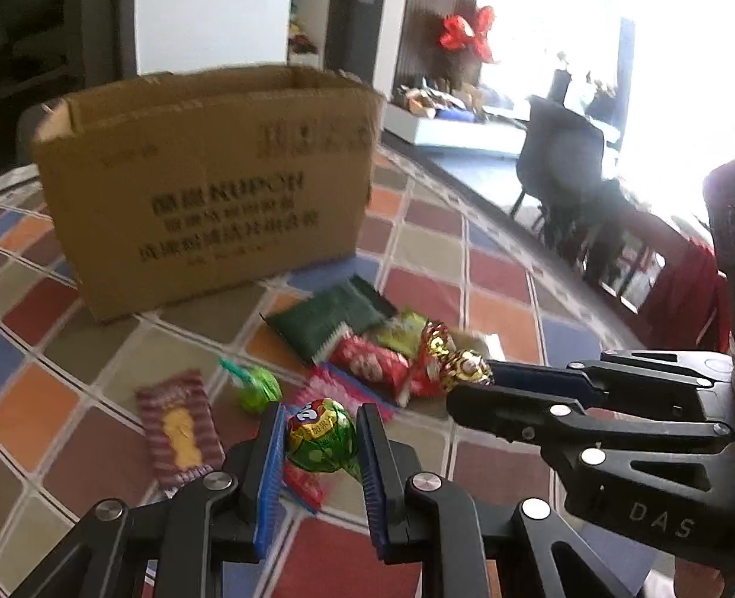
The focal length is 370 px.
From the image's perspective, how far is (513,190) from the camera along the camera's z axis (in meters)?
2.51

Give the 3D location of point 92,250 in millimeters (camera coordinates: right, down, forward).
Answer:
(-171, -34, 181)

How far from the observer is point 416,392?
0.733ft

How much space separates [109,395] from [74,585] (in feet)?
0.61

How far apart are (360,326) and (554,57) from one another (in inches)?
150.94

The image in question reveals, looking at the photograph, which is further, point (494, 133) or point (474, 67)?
point (494, 133)

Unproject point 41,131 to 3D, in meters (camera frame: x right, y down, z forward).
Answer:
(-0.179, -0.102, 0.127)

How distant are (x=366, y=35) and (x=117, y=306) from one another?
328.6 cm

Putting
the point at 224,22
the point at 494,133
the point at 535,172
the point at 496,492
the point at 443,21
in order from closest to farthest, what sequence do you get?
1. the point at 496,492
2. the point at 224,22
3. the point at 535,172
4. the point at 443,21
5. the point at 494,133

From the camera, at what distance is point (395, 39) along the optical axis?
6.926ft

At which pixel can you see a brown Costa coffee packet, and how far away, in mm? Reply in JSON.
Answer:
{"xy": [177, 434], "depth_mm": 171}

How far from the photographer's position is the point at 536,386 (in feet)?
0.47

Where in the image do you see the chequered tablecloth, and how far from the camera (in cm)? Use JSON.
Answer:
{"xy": [29, 333], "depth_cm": 19.6}

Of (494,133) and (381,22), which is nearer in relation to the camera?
(381,22)

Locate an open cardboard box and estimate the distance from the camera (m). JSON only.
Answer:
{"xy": [207, 191], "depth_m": 0.206}

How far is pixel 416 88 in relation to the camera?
229.4 cm

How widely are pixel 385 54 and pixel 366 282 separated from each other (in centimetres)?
267.6

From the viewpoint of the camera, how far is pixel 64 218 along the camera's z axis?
0.16 meters

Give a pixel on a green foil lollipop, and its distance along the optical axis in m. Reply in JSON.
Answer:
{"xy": [320, 437], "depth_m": 0.109}

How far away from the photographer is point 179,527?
5.4cm

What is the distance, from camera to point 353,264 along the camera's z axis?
0.32 m
